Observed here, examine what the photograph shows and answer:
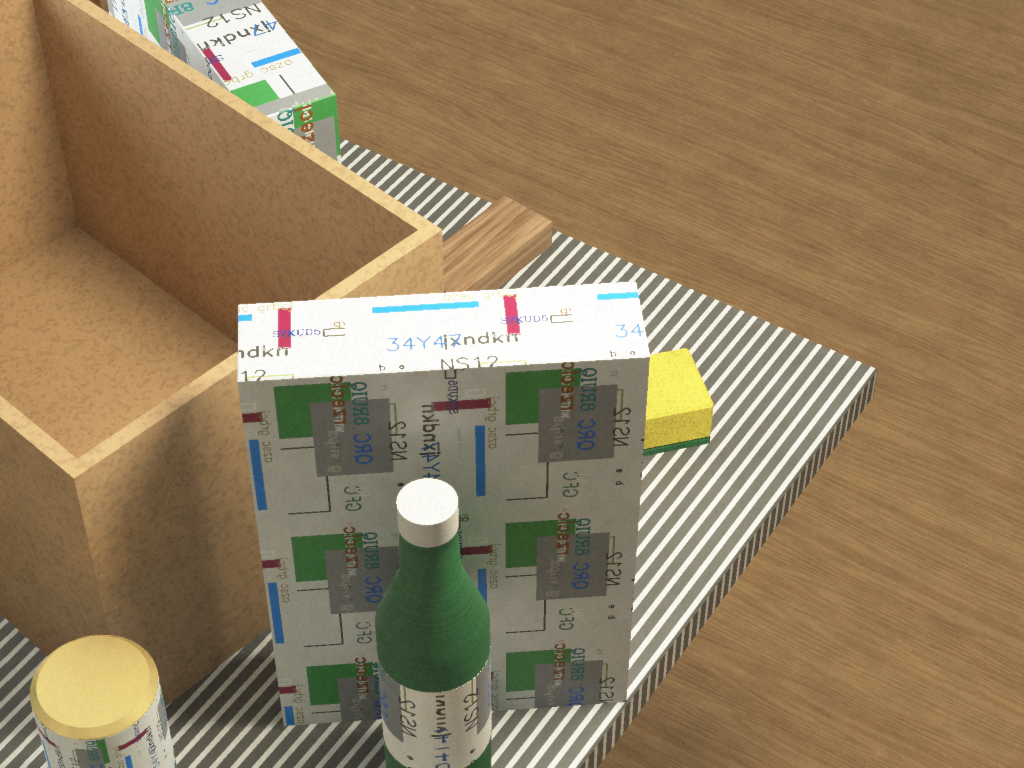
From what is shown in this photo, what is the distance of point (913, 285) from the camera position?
8.929ft

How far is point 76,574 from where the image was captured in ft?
3.640

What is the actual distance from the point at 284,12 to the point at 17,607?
2052 millimetres

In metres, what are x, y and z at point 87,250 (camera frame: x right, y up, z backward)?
(-0.303, 0.095, -1.476)

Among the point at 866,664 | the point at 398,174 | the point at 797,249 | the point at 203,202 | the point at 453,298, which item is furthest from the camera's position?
the point at 797,249

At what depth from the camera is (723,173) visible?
2882 mm

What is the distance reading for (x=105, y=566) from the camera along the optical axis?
42.91 inches

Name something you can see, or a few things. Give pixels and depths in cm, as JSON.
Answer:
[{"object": "block", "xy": [494, 247], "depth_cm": 144.5}]

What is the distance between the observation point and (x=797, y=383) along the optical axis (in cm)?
138.8

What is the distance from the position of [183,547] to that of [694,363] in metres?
0.383

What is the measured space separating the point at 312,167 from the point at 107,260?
311 millimetres

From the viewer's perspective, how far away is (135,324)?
1.423 m

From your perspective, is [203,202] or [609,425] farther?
[203,202]

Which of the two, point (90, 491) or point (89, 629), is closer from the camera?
point (90, 491)

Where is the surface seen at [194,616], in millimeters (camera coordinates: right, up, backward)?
(-181, -132, -1177)

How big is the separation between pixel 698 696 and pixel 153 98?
3.839 ft

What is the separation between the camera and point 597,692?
3.923 feet

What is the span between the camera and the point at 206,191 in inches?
52.05
